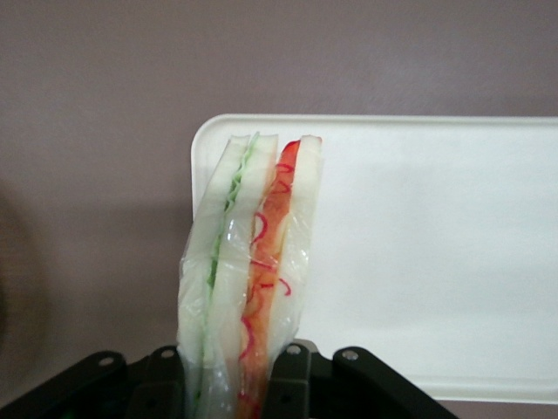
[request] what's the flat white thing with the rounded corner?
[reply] it's a white tray.
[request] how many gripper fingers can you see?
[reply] two
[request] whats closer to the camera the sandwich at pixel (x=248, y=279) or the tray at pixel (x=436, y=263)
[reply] The sandwich.
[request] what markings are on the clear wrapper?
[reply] thin red or pink squiggly lines
